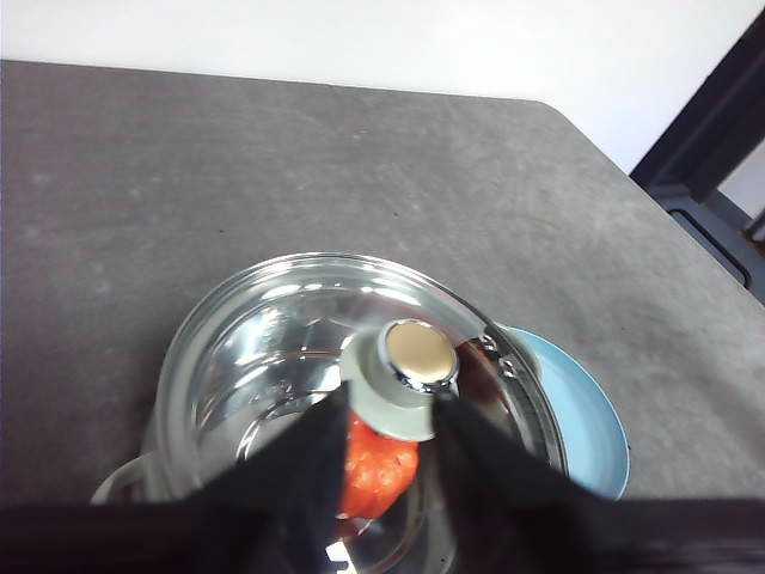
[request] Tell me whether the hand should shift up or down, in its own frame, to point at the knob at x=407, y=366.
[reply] down
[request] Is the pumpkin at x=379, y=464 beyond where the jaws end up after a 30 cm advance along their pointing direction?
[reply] No
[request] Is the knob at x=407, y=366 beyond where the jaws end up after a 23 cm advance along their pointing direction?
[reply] No
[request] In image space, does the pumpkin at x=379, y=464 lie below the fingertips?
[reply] Yes
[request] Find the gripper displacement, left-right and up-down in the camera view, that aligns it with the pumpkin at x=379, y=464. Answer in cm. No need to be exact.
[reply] left: 1 / down: 13
